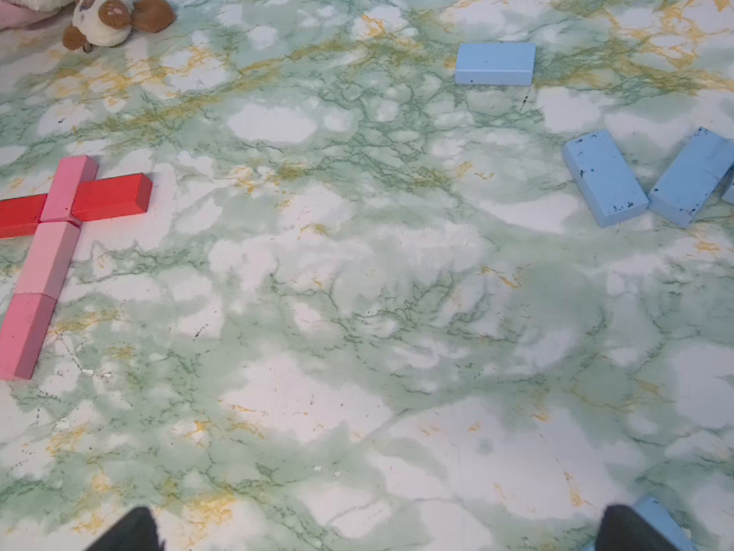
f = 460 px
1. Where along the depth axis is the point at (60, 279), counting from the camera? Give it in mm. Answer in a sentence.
The camera is separated from the point at (60, 279) by 365 millimetres.
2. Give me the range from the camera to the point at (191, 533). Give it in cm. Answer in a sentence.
From the viewpoint of this photo, the point at (191, 533) is 27.3 centimetres away.
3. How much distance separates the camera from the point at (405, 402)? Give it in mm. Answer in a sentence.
The distance from the camera to the point at (405, 402) is 281 millimetres.
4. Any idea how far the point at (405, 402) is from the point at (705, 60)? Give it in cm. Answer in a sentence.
A straight line from the point at (405, 402) to the point at (705, 60) would be 32.5 centimetres long.
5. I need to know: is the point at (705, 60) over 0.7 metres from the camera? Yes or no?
no
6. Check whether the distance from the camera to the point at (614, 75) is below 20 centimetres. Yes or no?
no
